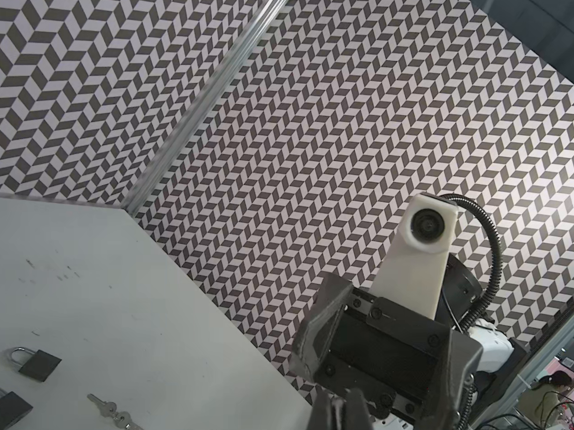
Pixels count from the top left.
**Please tell me the depth of the point at (17, 396) as seen from the camera. (in inches)**
approx. 14.5 inches

**Please determine how far apart the point at (473, 242) and the point at (17, 396) are. (in inches)**
approx. 31.8 inches

**camera to the point at (192, 13) longer than camera to the point at (118, 341)?**
yes

**From where the camera stands, is the point at (106, 239) or the point at (244, 86) closer?**
the point at (106, 239)

